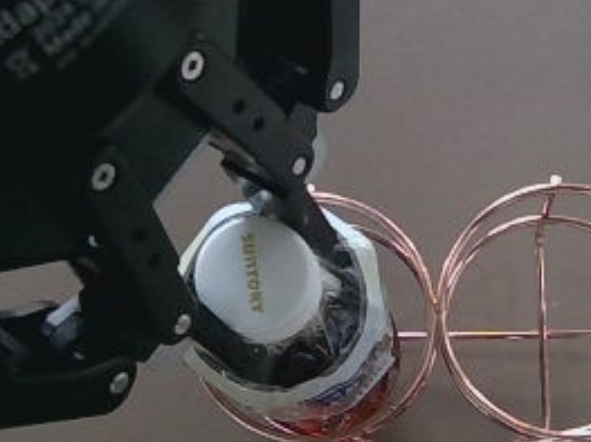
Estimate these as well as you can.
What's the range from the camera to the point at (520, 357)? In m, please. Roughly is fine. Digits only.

0.47

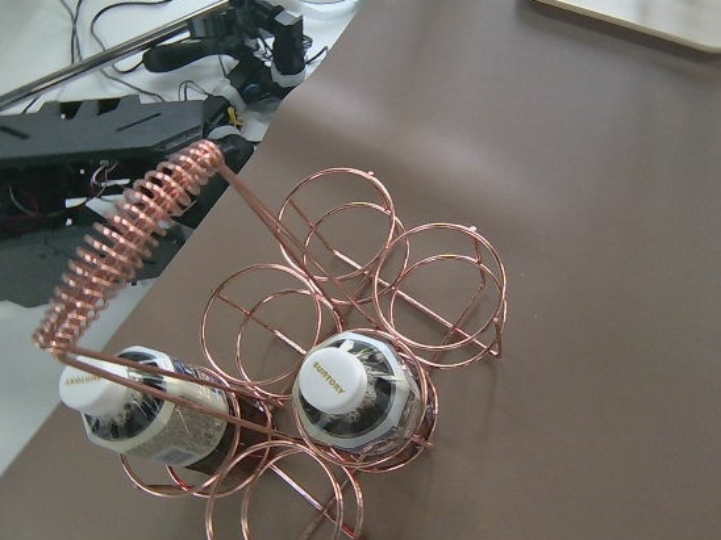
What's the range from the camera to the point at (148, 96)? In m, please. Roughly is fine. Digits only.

0.78

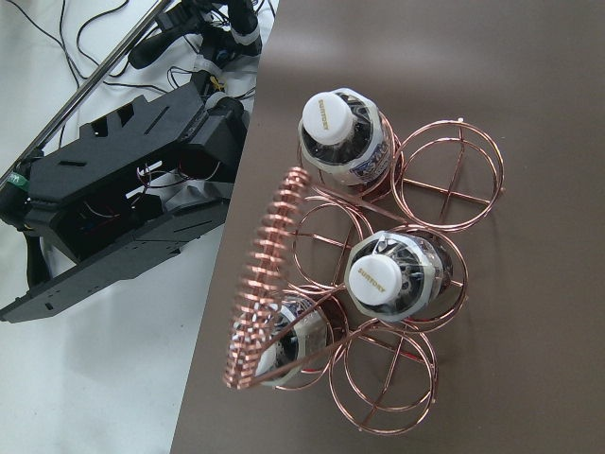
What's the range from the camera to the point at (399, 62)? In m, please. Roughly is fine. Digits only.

0.48

